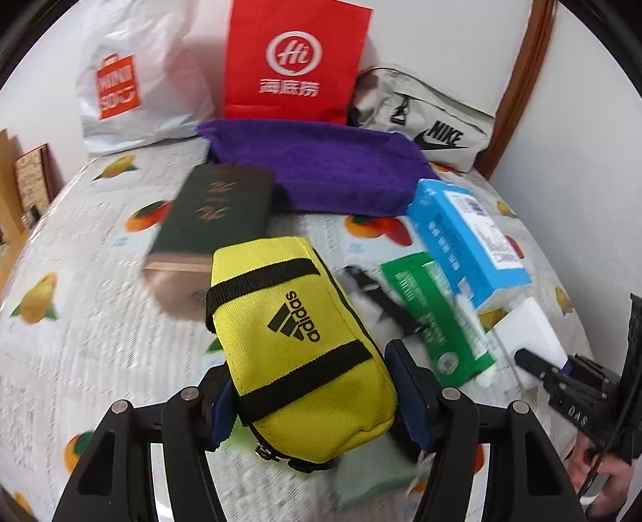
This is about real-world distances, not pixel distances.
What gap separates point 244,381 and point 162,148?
413 millimetres

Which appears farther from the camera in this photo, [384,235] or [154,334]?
[384,235]

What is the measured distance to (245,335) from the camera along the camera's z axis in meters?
0.09

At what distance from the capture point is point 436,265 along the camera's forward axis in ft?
0.72

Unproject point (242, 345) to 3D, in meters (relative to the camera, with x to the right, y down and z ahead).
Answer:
(-0.030, 0.031, 0.088)

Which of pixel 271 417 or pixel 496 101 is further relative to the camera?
pixel 496 101

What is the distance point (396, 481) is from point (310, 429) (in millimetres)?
111

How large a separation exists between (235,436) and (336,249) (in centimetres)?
18.7

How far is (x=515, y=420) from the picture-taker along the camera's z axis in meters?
0.05

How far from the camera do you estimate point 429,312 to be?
0.19m

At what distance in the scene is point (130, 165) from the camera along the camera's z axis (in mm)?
289

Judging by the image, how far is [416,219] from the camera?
0.966ft

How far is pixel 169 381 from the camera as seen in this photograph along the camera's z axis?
13.5 centimetres

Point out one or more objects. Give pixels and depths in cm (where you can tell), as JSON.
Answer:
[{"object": "grey Nike pouch", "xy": [428, 114], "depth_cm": 41.0}, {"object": "white plastic bag", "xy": [129, 81]}, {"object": "dark green box", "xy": [216, 214], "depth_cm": 16.0}, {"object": "red paper bag", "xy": [291, 60], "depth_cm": 32.3}, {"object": "purple towel", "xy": [324, 168], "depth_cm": 34.7}]

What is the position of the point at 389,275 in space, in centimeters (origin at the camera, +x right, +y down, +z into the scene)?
(6.0, 1.3, 21.6)

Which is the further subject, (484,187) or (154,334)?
(484,187)

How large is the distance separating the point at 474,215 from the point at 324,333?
242mm

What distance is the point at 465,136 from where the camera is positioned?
0.45 meters
